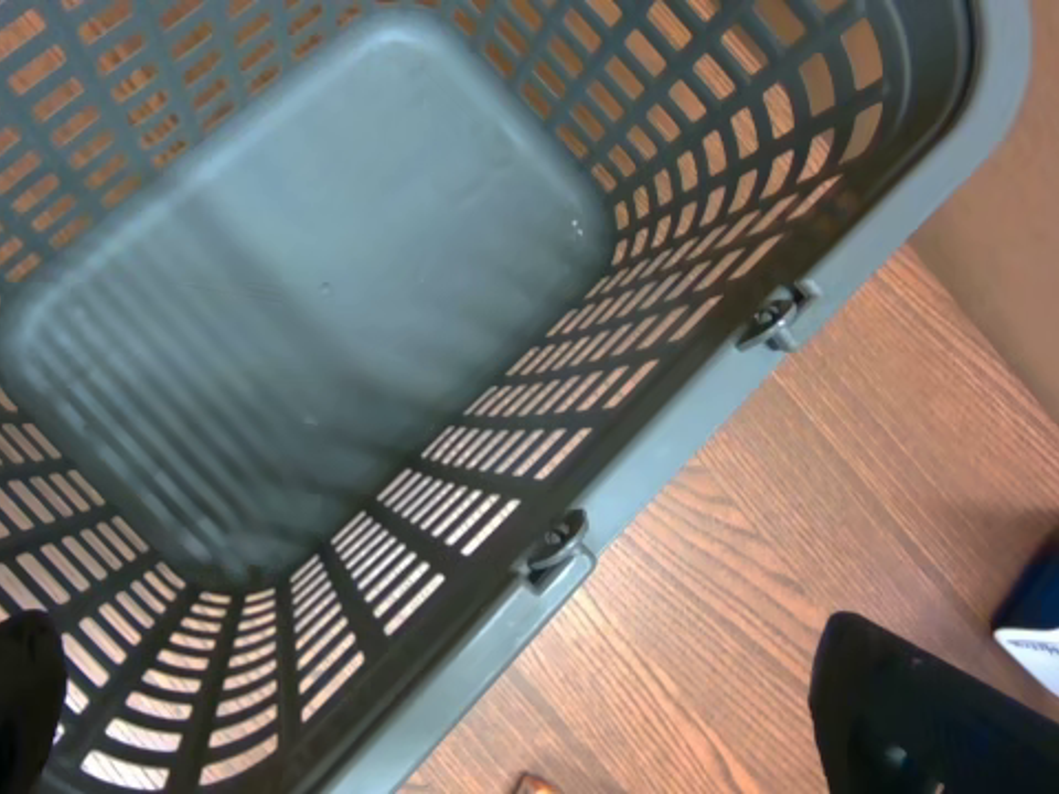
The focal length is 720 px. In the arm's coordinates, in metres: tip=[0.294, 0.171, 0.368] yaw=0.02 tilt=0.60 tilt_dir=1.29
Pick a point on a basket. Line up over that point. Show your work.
Basket: at (254, 301)
Going straight down, the gripper lands at: (311, 517)
Offset right in the picture: about -0.038 m
Offset up in the picture: about 0.134 m
Picture right, in the arm's axes = (cos(yaw), sin(yaw)) = (cos(0.02), sin(0.02)) = (1.000, 0.020)
Picture up, in the arm's axes = (-sin(yaw), cos(yaw)) = (-0.020, 1.000)
Move = offset right * picture right + offset up * picture up = -0.038 * (1.000, 0.020) + 0.134 * (-0.020, 1.000) = (-0.041, 0.133) m
Target = tip + move = (0.294, 0.171) + (-0.041, 0.133) = (0.253, 0.304) m
Distance to move = sqrt((-0.041)^2 + 0.133^2) = 0.139 m
Lined up already (within 0.02 m)? 0.139 >= 0.02, so no
